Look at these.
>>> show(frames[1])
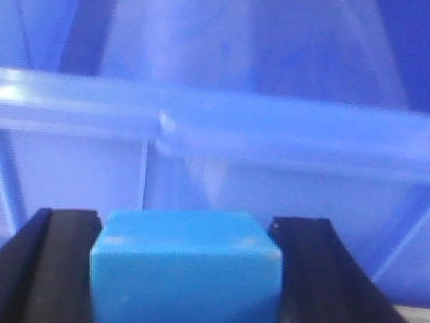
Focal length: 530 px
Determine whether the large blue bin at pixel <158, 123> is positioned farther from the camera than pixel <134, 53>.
no
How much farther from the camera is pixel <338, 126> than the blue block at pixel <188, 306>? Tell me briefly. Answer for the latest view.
Roughly 5.0 in farther from the camera.
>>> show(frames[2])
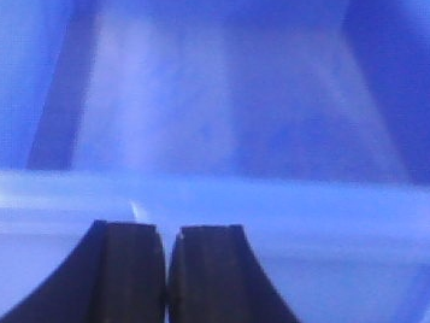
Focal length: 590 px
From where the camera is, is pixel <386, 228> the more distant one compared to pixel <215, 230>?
yes
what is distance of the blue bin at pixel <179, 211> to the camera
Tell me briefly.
About 8.7 in.
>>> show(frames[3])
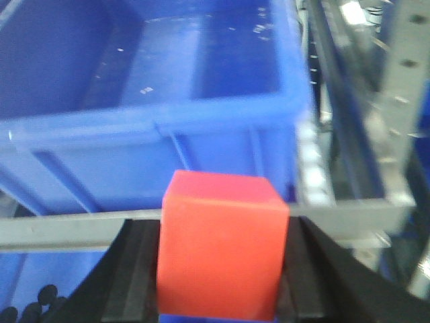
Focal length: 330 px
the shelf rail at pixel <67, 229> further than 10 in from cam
yes
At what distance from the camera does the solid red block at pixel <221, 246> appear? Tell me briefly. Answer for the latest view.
3.4 in or so.
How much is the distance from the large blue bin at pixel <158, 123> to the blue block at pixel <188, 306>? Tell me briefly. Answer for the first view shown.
approx 5.0 in
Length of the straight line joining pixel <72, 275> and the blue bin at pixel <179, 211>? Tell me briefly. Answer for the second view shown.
Estimated: 4.9 in.
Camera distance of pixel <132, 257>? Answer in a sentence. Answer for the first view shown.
It's roughly 3.6 in from the lens.
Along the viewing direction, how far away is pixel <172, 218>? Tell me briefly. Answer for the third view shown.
3.3 in.
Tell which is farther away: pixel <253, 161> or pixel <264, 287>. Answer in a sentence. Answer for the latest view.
Pixel <253, 161> is farther.
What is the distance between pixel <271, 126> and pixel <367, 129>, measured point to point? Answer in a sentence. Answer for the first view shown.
It comes to 1.6 in.
